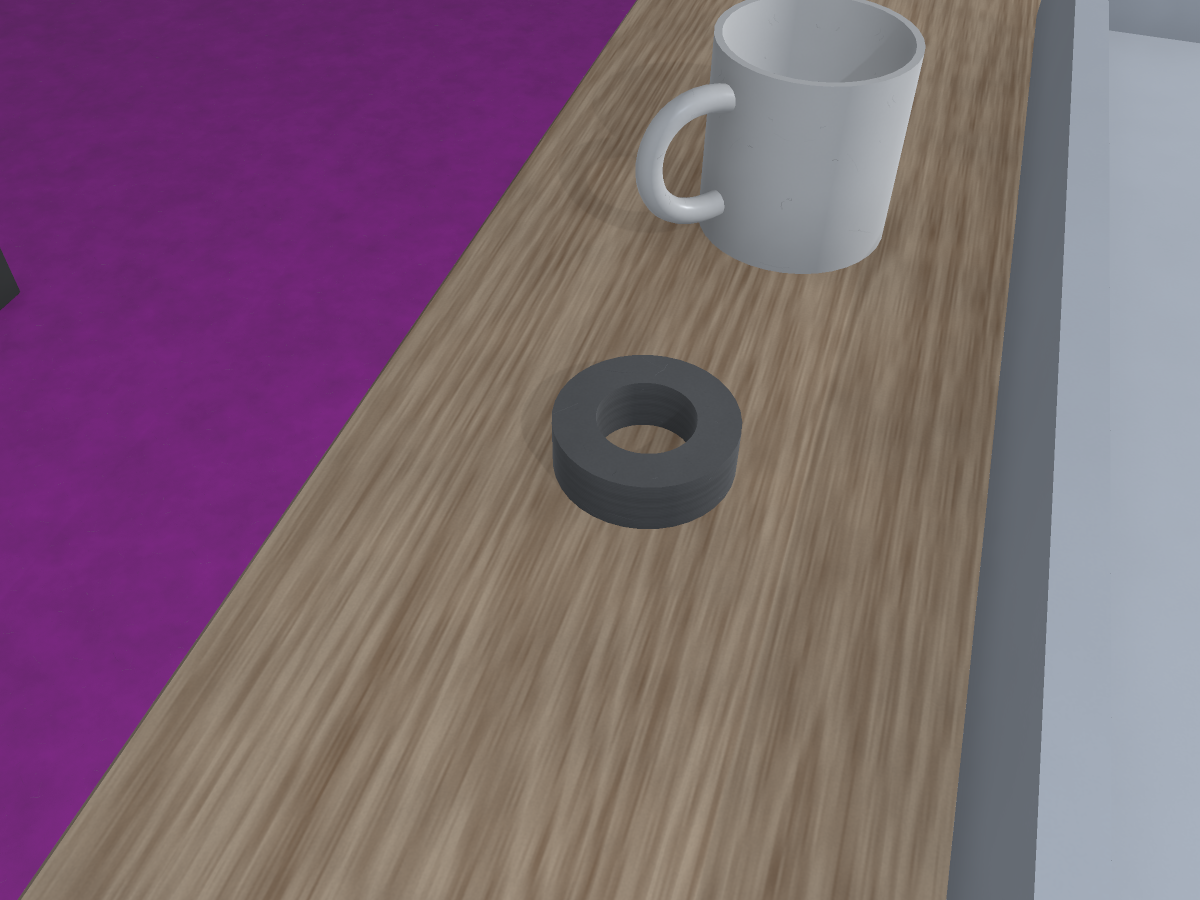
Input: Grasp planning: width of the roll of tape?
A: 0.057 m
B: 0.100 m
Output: A
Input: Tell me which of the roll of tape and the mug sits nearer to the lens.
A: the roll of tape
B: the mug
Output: A
